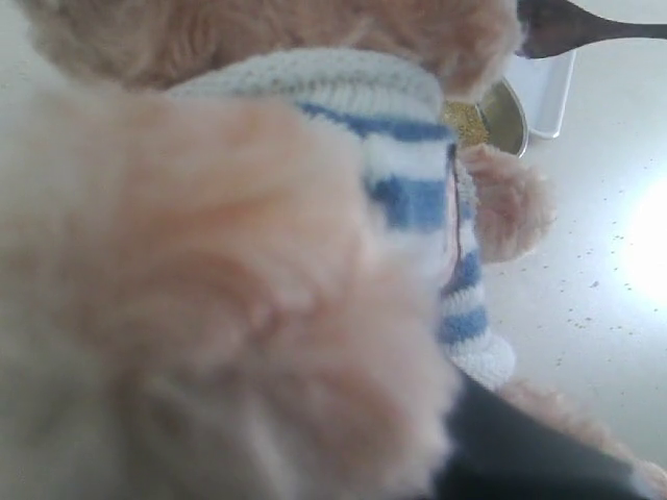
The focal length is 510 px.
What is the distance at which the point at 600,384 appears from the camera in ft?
1.20

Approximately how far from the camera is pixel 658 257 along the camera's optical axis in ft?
1.55

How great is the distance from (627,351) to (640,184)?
0.21 m

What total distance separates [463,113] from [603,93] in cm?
31.0

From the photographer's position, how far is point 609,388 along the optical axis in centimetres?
36.6

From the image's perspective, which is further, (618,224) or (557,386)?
(618,224)

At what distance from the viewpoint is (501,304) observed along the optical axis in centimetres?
37.0

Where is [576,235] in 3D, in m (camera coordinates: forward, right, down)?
(0.443, 0.211, 0.008)

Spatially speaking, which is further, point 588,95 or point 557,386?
point 588,95

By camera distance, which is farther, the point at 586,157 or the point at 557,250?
the point at 586,157

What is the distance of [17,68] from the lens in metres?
0.32

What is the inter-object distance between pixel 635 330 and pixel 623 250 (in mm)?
81

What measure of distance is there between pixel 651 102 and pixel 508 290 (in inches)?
16.78

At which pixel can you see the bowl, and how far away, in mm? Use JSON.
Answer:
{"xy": [490, 116], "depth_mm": 392}

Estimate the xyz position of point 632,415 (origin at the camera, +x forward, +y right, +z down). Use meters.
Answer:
(0.361, 0.209, 0.131)

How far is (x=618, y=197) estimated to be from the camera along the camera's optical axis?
0.50 meters

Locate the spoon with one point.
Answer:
(584, 26)

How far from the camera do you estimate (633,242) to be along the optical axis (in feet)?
1.54

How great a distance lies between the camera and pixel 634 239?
1.552 ft
